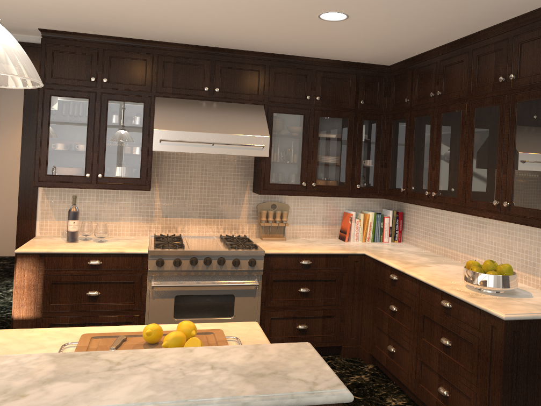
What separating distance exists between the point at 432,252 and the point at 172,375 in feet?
11.3

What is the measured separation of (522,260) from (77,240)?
3.28m

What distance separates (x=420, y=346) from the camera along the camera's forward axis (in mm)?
3316

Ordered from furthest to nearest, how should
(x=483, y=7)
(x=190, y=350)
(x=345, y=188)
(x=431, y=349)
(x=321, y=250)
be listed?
(x=345, y=188) → (x=321, y=250) → (x=431, y=349) → (x=483, y=7) → (x=190, y=350)

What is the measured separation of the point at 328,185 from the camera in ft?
14.3

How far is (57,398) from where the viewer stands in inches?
42.8

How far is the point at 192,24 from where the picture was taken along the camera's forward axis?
3.31m

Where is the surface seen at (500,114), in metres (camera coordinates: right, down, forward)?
(1.46, -0.56, 2.96)

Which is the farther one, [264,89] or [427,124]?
[264,89]

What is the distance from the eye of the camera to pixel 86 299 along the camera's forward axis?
12.0ft

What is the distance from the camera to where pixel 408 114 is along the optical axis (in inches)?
159

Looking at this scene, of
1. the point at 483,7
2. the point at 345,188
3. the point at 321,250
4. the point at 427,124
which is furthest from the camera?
the point at 345,188

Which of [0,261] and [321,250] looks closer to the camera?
[321,250]

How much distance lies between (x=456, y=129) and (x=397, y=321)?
58.3 inches

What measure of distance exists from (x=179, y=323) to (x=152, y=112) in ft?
8.04

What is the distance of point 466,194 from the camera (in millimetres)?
3307

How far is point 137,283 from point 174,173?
3.47 ft

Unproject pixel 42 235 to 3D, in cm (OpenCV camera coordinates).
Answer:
(-194, 27, 409)

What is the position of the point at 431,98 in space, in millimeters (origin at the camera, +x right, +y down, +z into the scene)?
(1281, -834, 3718)

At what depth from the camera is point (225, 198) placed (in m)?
4.43

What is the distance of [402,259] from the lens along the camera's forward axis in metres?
3.84

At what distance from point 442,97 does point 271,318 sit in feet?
7.31

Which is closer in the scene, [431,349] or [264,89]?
[431,349]
